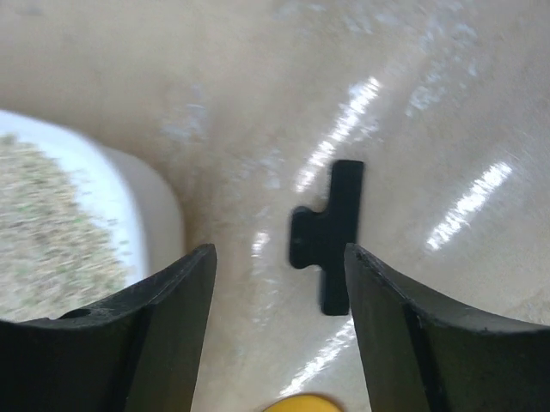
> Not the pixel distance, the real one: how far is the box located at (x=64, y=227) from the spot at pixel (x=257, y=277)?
163mm.
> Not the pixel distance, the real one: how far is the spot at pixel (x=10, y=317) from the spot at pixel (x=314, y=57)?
328mm.
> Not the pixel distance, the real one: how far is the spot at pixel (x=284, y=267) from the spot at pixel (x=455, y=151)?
128mm.
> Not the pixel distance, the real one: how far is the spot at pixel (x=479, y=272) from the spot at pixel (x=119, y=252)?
252mm.
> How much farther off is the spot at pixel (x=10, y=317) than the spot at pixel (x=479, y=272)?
92mm.
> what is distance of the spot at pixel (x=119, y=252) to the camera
263mm.
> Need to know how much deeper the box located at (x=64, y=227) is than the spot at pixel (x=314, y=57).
63mm.
